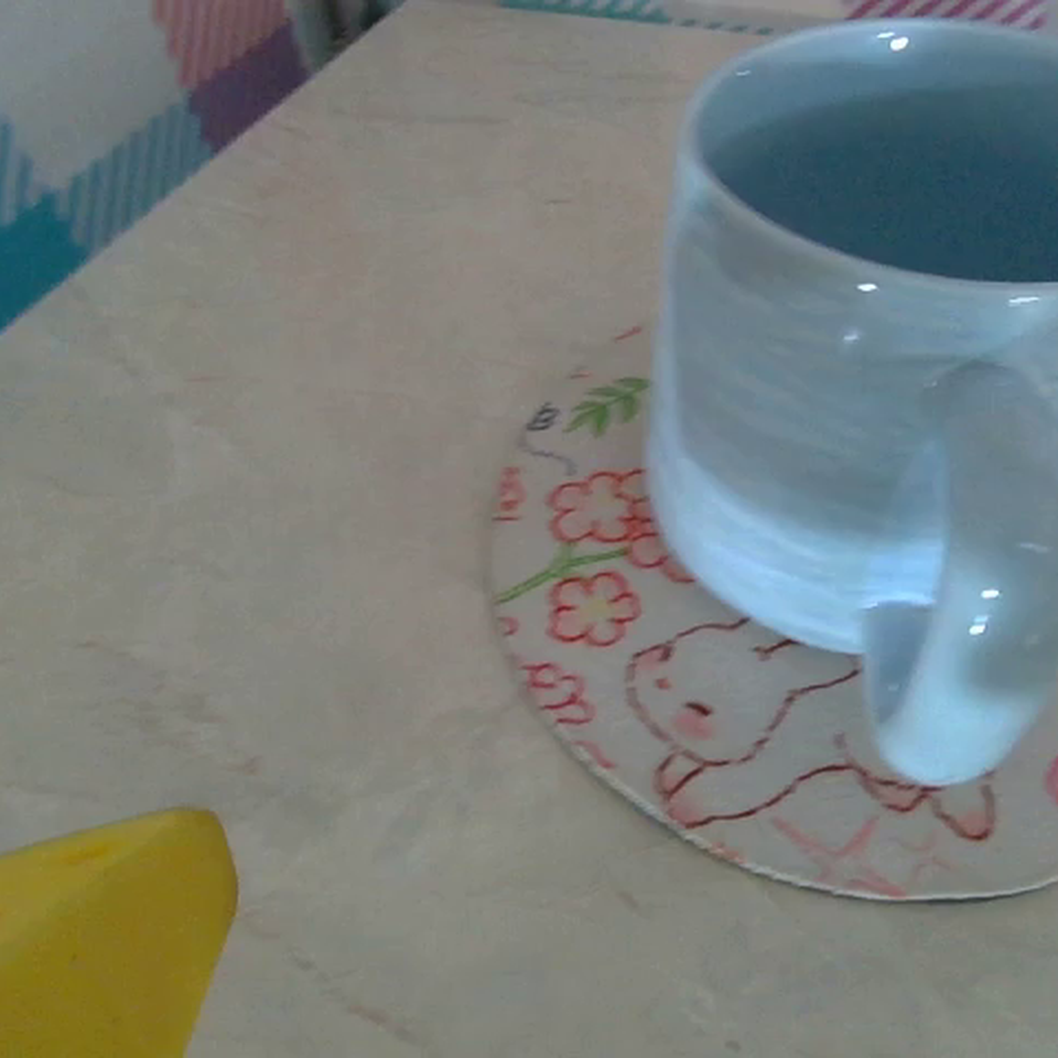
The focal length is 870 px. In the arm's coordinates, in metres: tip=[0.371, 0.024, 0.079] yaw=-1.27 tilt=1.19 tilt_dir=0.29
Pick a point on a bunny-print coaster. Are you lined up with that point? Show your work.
Bunny-print coaster: pixel (724, 726)
Where the gripper would land if lowered straight down: (652, 1007)
Offset right in the image ≈ 0.014 m
Offset up in the image ≈ 0.049 m
Image right, in the arm's axes = (cos(yaw), sin(yaw)) = (cos(-1.27), sin(-1.27)) = (0.296, -0.955)
Image up, in the arm's axes = (-sin(yaw), cos(yaw)) = (0.955, 0.296)
Move = offset right × image right + offset up × image up = 0.014 × (0.296, -0.955) + 0.049 × (0.955, 0.296) = (0.051, 0.001) m
Target = tip + move = (0.371, 0.024) + (0.051, 0.001) = (0.422, 0.025) m
Distance to move = √(0.051² + 0.001²) = 0.051 m
Lined up (within 0.02 m)? 0.051 ≥ 0.02, so no
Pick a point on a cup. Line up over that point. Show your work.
Cup: pixel (955, 232)
Where the gripper would land if lowered straight down: (652, 1007)
Offset right in the image ≈ 0.063 m
Offset up in the image ≈ 0.130 m
Image right, in the arm's axes = (cos(yaw), sin(yaw)) = (cos(-1.27), sin(-1.27)) = (0.296, -0.955)
Image up, in the arm's axes = (-sin(yaw), cos(yaw)) = (0.955, 0.296)
Move = offset right × image right + offset up × image up = 0.063 × (0.296, -0.955) + 0.130 × (0.955, 0.296) = (0.143, -0.022) m
Target = tip + move = (0.371, 0.024) + (0.143, -0.022) = (0.514, 0.002) m
Distance to move = √(0.143² + (-0.022)²) = 0.145 m
Lined up to begin with (within 0.02 m)? 0.145 ≥ 0.02, so no
